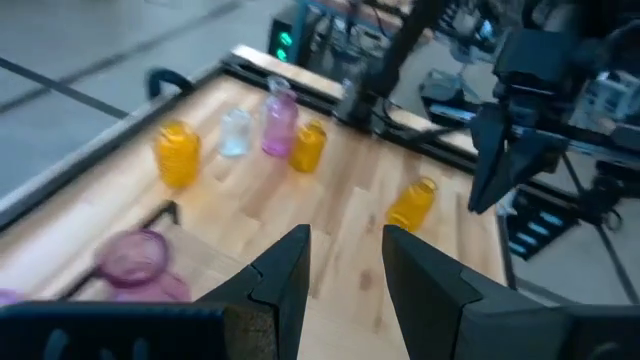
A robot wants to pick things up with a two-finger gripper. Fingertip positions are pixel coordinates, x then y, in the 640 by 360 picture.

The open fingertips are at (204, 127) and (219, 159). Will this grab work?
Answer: No

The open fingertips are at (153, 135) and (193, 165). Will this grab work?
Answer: Yes

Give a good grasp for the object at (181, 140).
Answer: [[147, 147], [206, 147]]

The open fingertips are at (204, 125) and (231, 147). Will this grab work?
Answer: No

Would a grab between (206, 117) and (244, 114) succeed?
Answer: No

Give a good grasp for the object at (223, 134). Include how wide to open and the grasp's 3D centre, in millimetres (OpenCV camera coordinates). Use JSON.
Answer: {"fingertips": [[216, 124], [255, 134]], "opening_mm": 74, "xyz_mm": [-163, -100, 611]}

